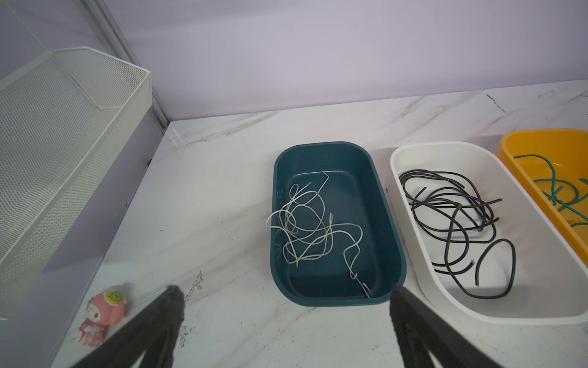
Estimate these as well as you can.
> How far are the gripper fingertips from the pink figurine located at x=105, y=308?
32.3 cm
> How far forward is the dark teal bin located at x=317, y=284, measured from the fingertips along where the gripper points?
14.0 cm
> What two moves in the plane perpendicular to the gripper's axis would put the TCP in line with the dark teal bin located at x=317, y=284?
Right: 4.3 cm / down: 16.7 cm
